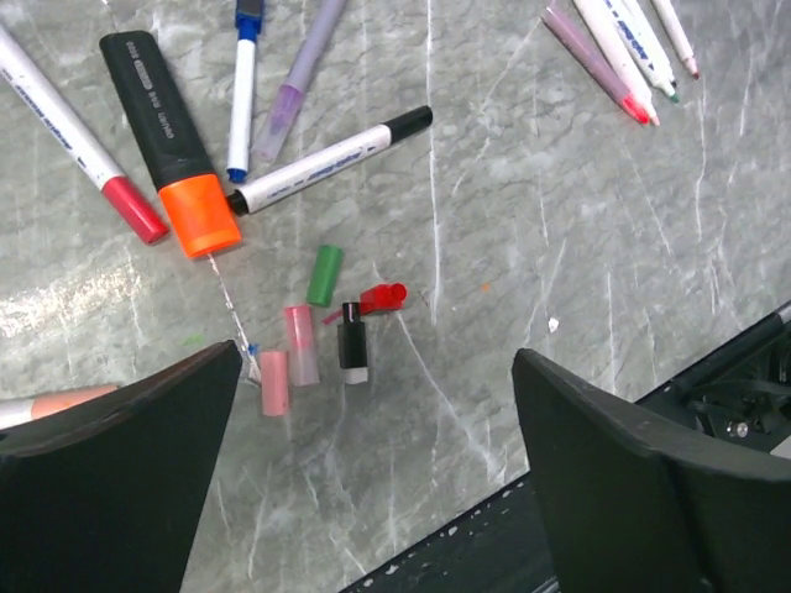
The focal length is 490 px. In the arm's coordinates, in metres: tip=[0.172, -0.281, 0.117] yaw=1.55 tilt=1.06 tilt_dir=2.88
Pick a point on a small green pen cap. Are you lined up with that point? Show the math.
Small green pen cap: pixel (330, 256)
Going straight down, the gripper lands at: (307, 358)
Offset right in the picture ≈ 0.009 m
Offset up in the picture ≈ 0.051 m
Picture right, in the arm's axes = (cos(yaw), sin(yaw)) = (cos(1.55), sin(1.55)) = (0.021, 1.000)
Picture up, in the arm's axes = (-sin(yaw), cos(yaw)) = (-1.000, 0.021)
Move = offset right × picture right + offset up × picture up = 0.009 × (0.021, 1.000) + 0.051 × (-1.000, 0.021) = (-0.051, 0.010) m
New position = tip + move = (0.172, -0.281) + (-0.051, 0.010) = (0.121, -0.271) m
Distance to move = √((-0.051)² + 0.010²) = 0.052 m
Lined up (within 0.02 m)? 0.052 ≥ 0.02, so no
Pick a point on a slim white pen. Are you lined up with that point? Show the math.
Slim white pen: pixel (289, 179)
Going straight down, the gripper lands at: (307, 358)
Offset right in the picture ≈ -0.013 m
Offset up in the picture ≈ 0.088 m
Picture right, in the arm's axes = (cos(yaw), sin(yaw)) = (cos(1.55), sin(1.55)) = (0.021, 1.000)
Picture up, in the arm's axes = (-sin(yaw), cos(yaw)) = (-1.000, 0.021)
Move = offset right × picture right + offset up × picture up = -0.013 × (0.021, 1.000) + 0.088 × (-1.000, 0.021) = (-0.088, -0.011) m
New position = tip + move = (0.172, -0.281) + (-0.088, -0.011) = (0.084, -0.292) m
Distance to move = √((-0.088)² + (-0.011)²) = 0.089 m
Lined up (within 0.02 m)? 0.089 ≥ 0.02, so no
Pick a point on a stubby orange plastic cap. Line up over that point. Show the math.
Stubby orange plastic cap: pixel (199, 213)
Going straight down, the gripper lands at: (307, 358)
Offset right in the picture ≈ -0.053 m
Offset up in the picture ≈ 0.065 m
Picture right, in the arm's axes = (cos(yaw), sin(yaw)) = (cos(1.55), sin(1.55)) = (0.021, 1.000)
Picture up, in the arm's axes = (-sin(yaw), cos(yaw)) = (-1.000, 0.021)
Move = offset right × picture right + offset up × picture up = -0.053 × (0.021, 1.000) + 0.065 × (-1.000, 0.021) = (-0.066, -0.052) m
New position = tip + move = (0.172, -0.281) + (-0.066, -0.052) = (0.106, -0.333) m
Distance to move = √((-0.066)² + (-0.052)²) = 0.084 m
Lined up already (within 0.02 m)? 0.084 ≥ 0.02, so no
